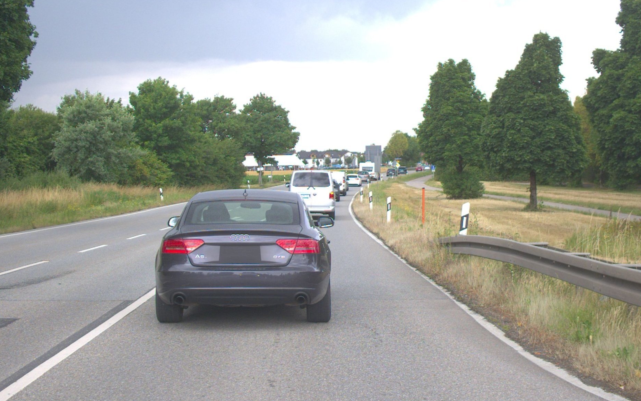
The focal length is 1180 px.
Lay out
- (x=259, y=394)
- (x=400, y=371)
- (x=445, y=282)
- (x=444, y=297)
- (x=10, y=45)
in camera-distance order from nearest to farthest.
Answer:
(x=259, y=394) → (x=400, y=371) → (x=444, y=297) → (x=445, y=282) → (x=10, y=45)

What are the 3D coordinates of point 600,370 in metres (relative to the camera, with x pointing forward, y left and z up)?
(9.11, -2.15, -1.29)

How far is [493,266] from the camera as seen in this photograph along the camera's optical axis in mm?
17061

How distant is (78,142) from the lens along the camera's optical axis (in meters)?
73.5

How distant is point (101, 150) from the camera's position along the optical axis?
7500 centimetres

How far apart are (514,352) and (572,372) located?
1.16 m

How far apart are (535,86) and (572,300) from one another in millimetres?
56550

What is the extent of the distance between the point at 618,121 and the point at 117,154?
36953 millimetres

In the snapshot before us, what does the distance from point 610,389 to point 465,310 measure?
5213 mm

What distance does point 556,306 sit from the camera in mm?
12096

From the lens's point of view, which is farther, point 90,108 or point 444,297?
point 90,108

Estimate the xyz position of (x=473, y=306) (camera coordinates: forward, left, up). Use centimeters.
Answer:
(1420, -184, -126)

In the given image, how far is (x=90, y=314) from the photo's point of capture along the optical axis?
521 inches

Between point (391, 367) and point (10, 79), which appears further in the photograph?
point (10, 79)

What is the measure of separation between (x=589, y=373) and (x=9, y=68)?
29.2 meters

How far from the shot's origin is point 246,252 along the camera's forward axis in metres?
11.2

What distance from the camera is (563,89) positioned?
2694 inches

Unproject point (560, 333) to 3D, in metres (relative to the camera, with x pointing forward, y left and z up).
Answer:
(10.90, -2.21, -1.22)

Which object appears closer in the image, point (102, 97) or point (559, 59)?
point (559, 59)

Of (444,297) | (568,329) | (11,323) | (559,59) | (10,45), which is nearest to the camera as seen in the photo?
(568,329)

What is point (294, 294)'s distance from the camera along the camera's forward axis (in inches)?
441

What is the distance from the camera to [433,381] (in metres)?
8.98

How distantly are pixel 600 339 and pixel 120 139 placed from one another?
66.6m
